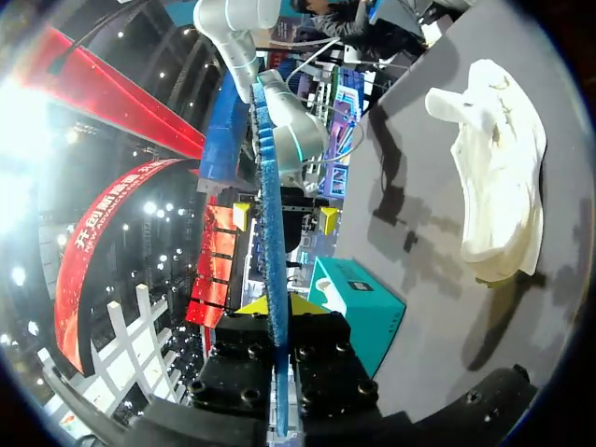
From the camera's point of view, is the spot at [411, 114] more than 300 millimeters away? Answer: yes
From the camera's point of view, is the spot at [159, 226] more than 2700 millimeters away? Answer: yes
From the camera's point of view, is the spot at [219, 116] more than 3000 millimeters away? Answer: no
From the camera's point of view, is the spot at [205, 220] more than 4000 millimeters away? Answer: yes
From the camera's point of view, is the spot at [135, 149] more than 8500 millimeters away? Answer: no
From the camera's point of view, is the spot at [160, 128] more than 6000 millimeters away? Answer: no
